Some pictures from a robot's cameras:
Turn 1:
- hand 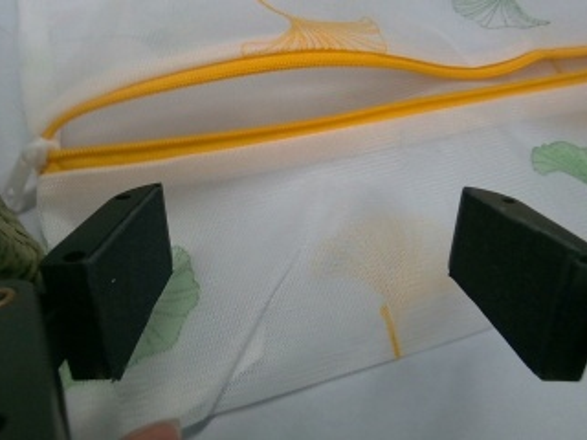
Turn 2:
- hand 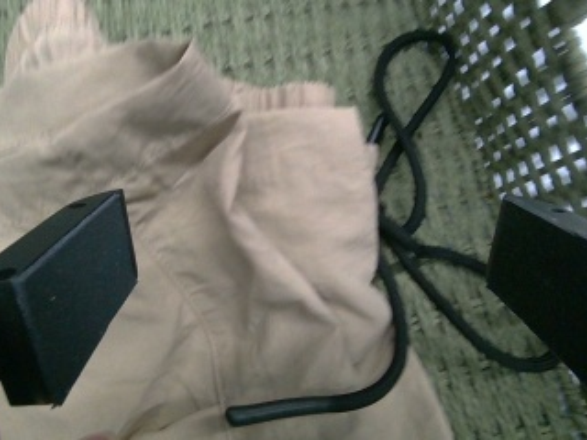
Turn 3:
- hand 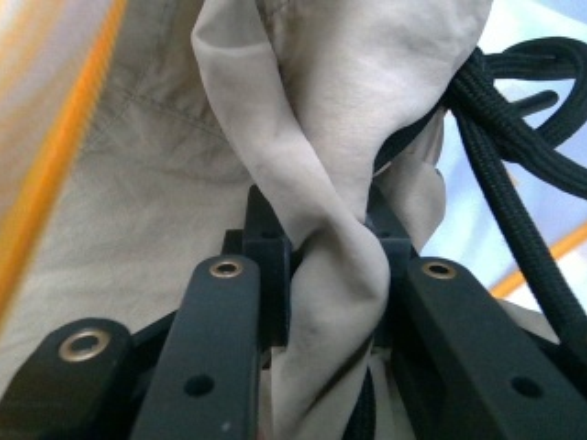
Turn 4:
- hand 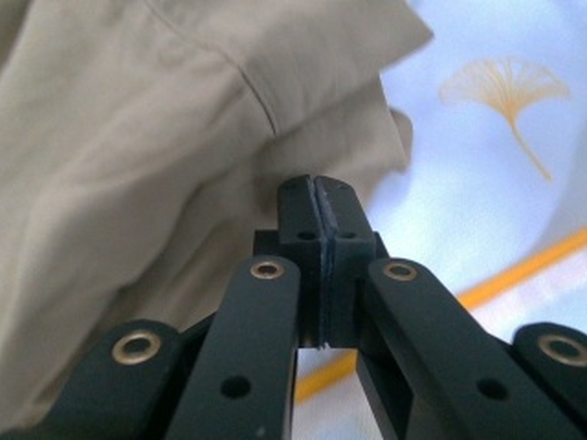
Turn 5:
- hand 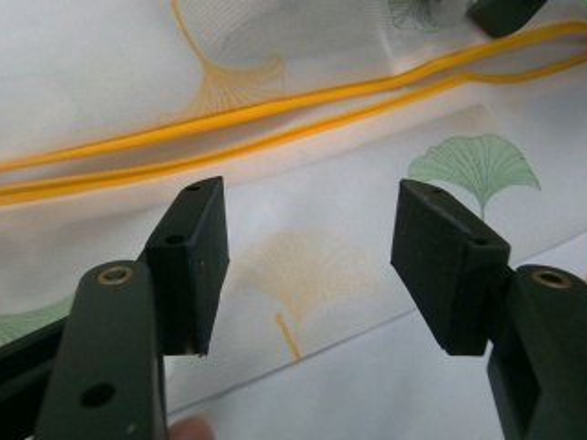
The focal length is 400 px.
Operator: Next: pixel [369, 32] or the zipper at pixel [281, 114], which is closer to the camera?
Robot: the zipper at pixel [281, 114]
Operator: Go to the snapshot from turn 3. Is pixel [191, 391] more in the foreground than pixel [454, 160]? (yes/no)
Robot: yes
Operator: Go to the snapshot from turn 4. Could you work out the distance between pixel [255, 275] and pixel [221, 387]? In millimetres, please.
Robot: about 26 millimetres
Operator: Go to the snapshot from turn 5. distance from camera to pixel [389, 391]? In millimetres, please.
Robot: about 122 millimetres
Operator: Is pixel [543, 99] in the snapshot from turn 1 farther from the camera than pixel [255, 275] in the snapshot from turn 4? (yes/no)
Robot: yes
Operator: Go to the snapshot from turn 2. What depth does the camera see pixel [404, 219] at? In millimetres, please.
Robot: about 185 millimetres
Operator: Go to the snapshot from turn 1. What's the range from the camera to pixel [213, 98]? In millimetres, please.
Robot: about 151 millimetres
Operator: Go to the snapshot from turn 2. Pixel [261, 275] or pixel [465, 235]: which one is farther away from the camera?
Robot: pixel [465, 235]
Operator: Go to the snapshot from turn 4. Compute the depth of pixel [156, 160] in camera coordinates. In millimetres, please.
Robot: about 86 millimetres
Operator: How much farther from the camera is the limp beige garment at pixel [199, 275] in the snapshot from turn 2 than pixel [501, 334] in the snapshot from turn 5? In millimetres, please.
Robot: 67 millimetres
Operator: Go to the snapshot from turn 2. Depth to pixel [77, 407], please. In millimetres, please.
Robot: about 127 millimetres
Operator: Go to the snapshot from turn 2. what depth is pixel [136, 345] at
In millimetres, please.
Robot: about 136 millimetres
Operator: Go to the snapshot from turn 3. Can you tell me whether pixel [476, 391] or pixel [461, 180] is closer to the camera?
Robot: pixel [476, 391]
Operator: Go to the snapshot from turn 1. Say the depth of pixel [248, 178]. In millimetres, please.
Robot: about 145 millimetres
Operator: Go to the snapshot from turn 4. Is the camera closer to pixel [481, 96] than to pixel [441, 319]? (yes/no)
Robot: no
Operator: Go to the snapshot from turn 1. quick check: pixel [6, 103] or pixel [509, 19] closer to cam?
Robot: pixel [6, 103]
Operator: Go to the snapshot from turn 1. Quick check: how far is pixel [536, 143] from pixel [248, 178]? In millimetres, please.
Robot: about 122 millimetres
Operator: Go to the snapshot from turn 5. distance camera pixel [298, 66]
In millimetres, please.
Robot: about 181 millimetres
